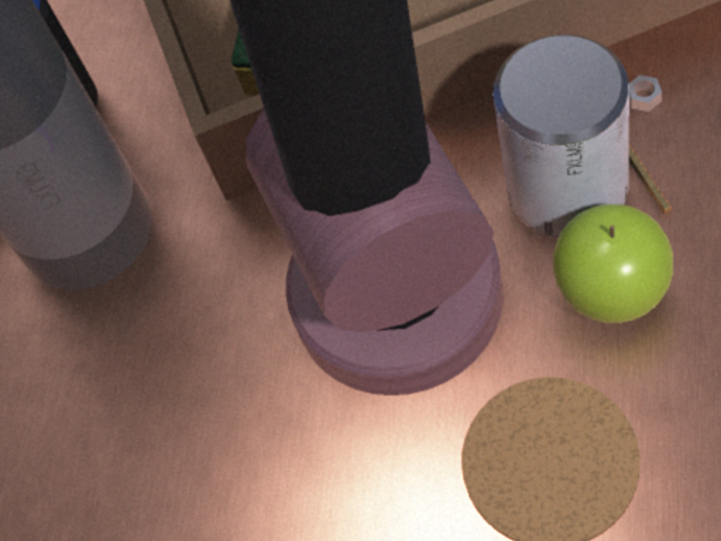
Estimate how far the can @ (x=562, y=129) lies from the coaster @ (x=550, y=462) in the physical scene. In centimeters, please. Answer: 18.3 cm
What's the depth to point (x=50, y=178), in centimeters? Answer: 75.3 cm
Depth of the coaster @ (x=550, y=462) from the viewer, in centimeters? Answer: 74.4 cm
Depth of the nut @ (x=645, y=85) from the viewer, in centimeters? Answer: 84.9 cm
Need depth of the can @ (x=562, y=129) from the camera. In centimeters, please. Answer: 71.9 cm
What is the Euclidean distance between point (x=428, y=471) and the nut @ (x=645, y=85), in centimeters? Answer: 28.4 cm
What's the camera depth reading for point (x=428, y=471), in centimeters? Answer: 75.8 cm
Taking depth into account, what's the distance between point (x=668, y=253) and point (x=188, y=132), in centimeters? Answer: 33.3 cm
